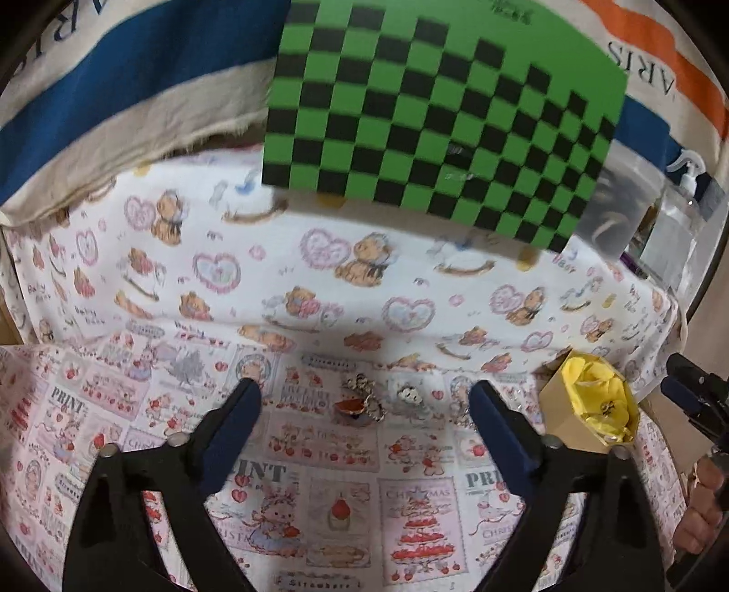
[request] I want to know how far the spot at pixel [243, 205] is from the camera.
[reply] The spot at pixel [243, 205] sits 6 in from the camera.
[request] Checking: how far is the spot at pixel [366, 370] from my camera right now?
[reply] The estimated depth of the spot at pixel [366, 370] from the camera is 9 in.
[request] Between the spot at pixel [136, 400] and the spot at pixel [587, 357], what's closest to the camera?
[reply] Of the two, the spot at pixel [136, 400] and the spot at pixel [587, 357], the one nearest the camera is the spot at pixel [136, 400].
